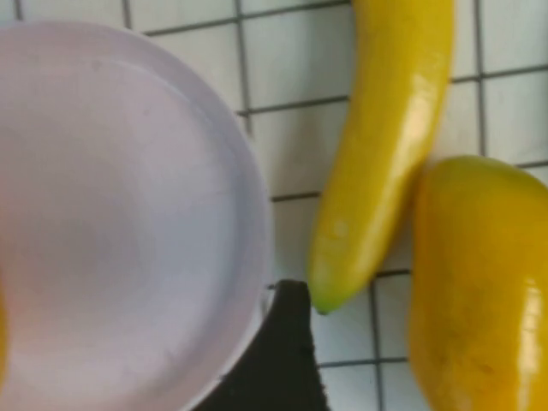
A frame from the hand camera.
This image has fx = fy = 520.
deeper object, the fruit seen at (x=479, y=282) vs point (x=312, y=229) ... point (x=312, y=229)
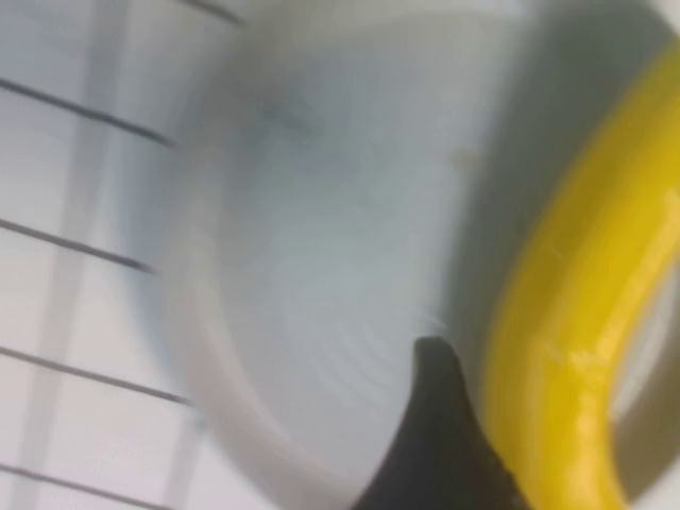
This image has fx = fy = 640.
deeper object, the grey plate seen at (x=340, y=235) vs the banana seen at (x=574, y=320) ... grey plate
